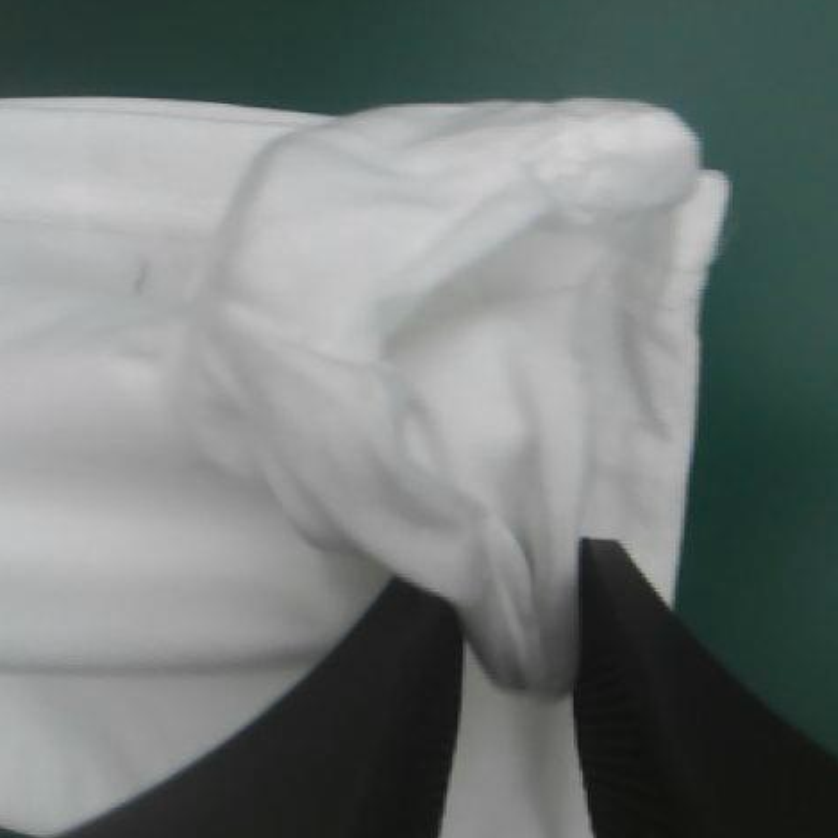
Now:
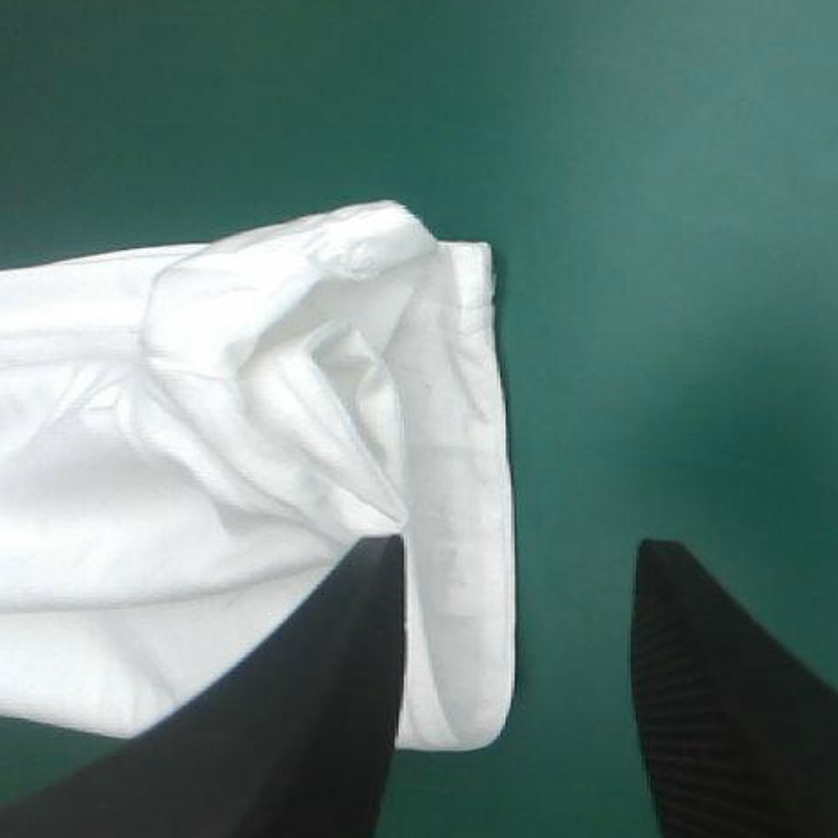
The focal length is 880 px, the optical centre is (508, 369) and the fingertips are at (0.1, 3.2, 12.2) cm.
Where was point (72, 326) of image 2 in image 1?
[1, 206]
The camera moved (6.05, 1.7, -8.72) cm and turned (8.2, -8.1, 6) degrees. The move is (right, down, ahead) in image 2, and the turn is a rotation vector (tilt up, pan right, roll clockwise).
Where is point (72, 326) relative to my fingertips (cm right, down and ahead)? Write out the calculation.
Match in image 1: (1, 206)
Lens distortion: small
Corrected for the turn = (1, 206) rotated by (-8.2, 8.1, -6) degrees = (153, 383)
Disparity in x = 153 − 72 = 81 px
Pixels from centre = 153 − 508 = -355 px
Depth = (focal length × move right − pixels from centre × move ahead) / disparity = (880 × 6.05 − (-355) × (-8.72)) / 81 = (5324 − 3095.6) / 81 = 2228.4 / 81 = 27.5 cm
Right of the camera ≈ -13.4 cm
Down from the camera ≈ -1.4 cm
From the fingertips = (right, down, depth) − fingertips = (-13.4, -1.4, 27.5) − (0.1, 3.2, 12.2) = (-13.5, -4.6, 15.3) cm
If I closed now, would that point be between the fingertips? no
